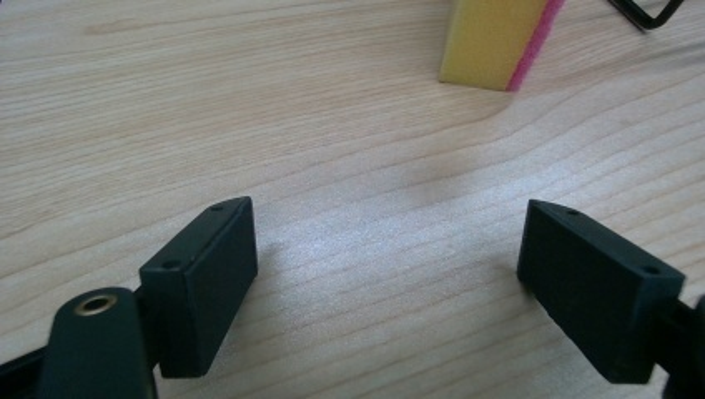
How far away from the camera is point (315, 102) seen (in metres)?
0.135

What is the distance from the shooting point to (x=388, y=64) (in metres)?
0.145

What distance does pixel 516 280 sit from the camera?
0.339 ft

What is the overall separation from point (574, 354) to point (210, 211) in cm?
9.9

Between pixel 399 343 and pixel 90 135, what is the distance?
0.415 feet

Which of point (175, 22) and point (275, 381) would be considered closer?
point (275, 381)

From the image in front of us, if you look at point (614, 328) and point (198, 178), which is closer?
point (614, 328)

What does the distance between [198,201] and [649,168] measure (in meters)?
0.150

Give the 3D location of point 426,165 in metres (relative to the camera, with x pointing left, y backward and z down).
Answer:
(-0.025, -0.122, -0.012)

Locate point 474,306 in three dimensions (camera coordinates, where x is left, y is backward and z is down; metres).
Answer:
(-0.034, -0.100, 0.030)

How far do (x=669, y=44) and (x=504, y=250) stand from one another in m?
0.127

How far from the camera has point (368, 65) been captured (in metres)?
0.145

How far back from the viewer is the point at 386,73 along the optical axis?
0.142m

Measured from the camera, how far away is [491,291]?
0.102 meters

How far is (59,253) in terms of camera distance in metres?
0.107

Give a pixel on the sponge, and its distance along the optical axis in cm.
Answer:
[489,42], 12.2 cm

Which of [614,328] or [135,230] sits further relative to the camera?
[135,230]

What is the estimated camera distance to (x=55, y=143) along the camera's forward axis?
0.126 meters
